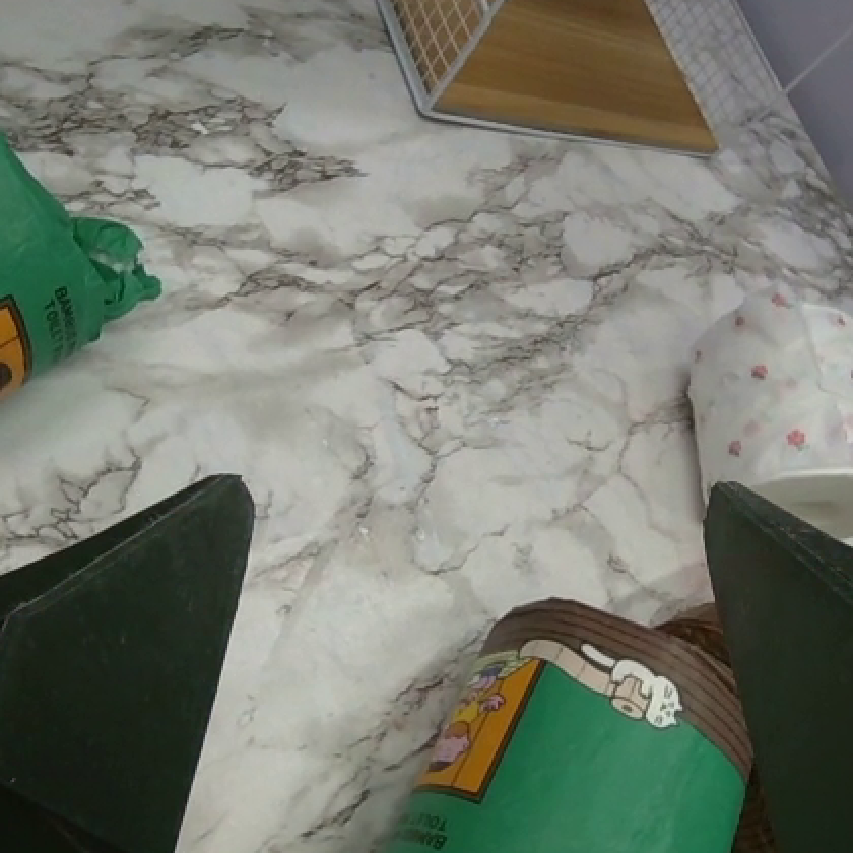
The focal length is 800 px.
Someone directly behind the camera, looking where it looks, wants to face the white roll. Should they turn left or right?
right
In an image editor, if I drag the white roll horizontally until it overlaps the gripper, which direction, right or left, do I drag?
left
